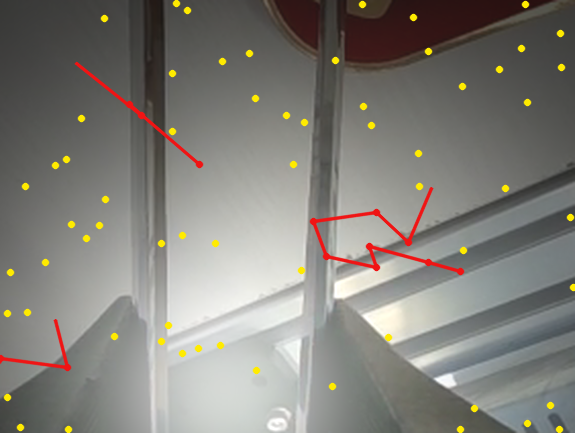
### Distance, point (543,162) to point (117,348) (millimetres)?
191

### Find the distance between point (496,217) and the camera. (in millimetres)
281

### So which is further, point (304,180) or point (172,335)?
point (172,335)

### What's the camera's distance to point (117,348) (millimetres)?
114

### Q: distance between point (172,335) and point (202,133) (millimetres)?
96

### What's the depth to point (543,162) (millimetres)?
267

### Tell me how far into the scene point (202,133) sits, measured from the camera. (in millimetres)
268

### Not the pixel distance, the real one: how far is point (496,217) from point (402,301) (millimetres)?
49

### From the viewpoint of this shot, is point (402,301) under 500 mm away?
yep

